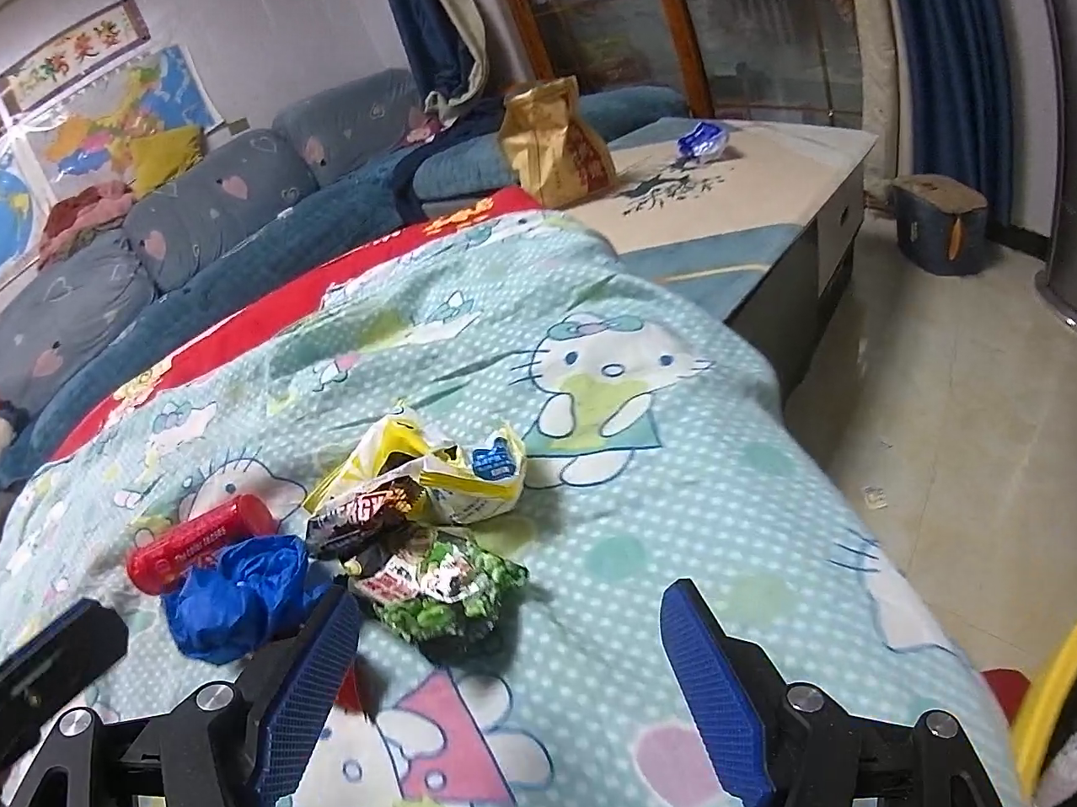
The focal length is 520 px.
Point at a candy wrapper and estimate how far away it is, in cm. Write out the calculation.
Position in the image: (438, 591)
Opposite edges: (394, 631), (466, 534)
Size in the image = √((466 - 394)² + (631 - 534)²) = 121 px
True size ≈ 4.5 cm
Distance from the camera = focal length · true size / size in the image = 520 · 4.5 / 121 = 19.3 cm
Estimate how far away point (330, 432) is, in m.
0.27
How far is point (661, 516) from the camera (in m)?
0.19
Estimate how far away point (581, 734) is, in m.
0.14
